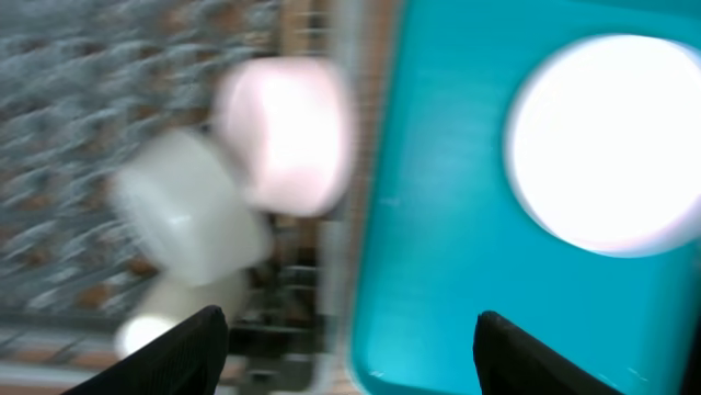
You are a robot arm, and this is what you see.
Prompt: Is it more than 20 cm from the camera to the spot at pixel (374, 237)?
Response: yes

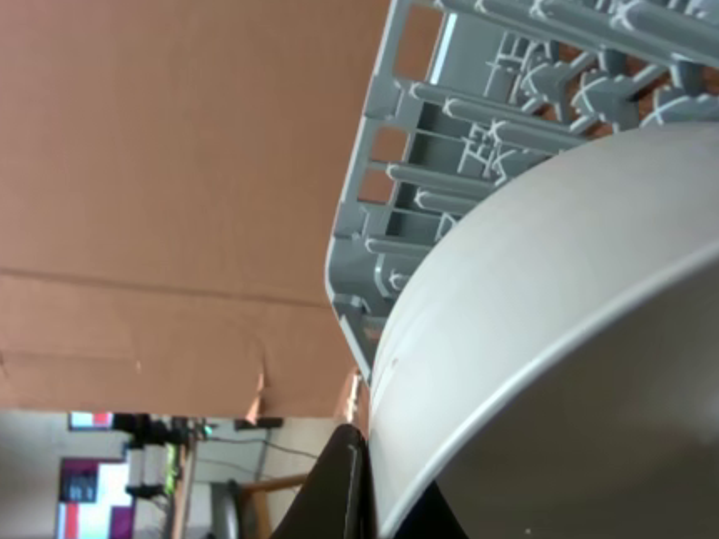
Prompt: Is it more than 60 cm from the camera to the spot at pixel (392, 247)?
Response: no

